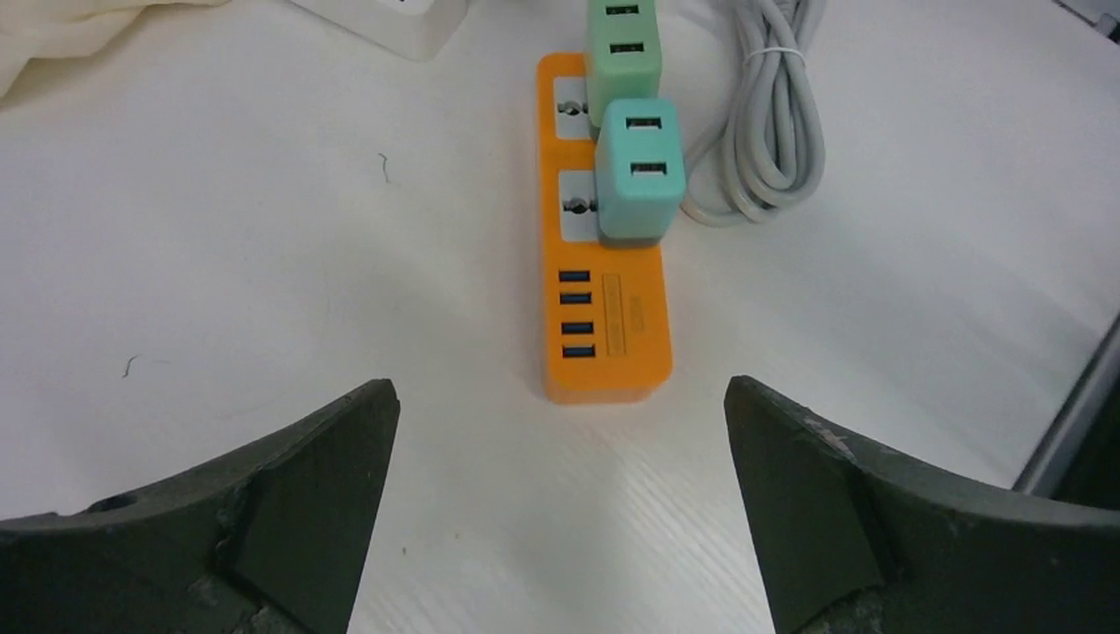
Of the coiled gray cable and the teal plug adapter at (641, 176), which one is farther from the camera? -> the coiled gray cable
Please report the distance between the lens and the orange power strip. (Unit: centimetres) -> approx. 21.9 centimetres
